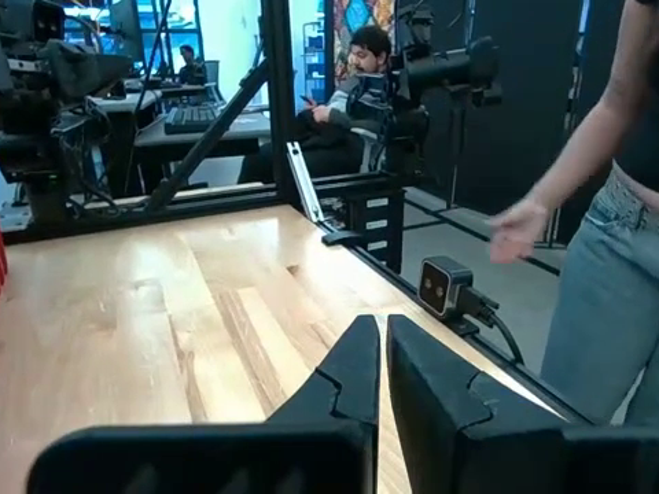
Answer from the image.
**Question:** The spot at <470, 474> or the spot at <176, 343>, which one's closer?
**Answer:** spot at <470, 474>

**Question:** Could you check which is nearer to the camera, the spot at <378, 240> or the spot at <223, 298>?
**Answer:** spot at <223, 298>

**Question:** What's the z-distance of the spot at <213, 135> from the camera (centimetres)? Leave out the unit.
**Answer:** 69.8

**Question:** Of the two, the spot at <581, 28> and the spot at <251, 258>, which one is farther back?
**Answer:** spot at <581, 28>

